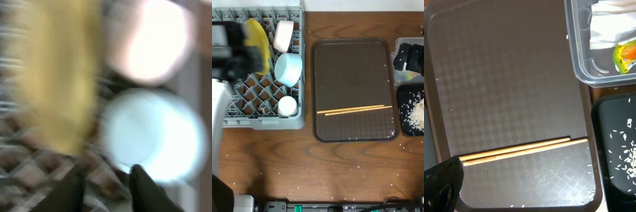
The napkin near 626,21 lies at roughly 25.7 cm from the camera.
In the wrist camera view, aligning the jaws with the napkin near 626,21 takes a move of 9.6 cm to the right and 6.8 cm up.
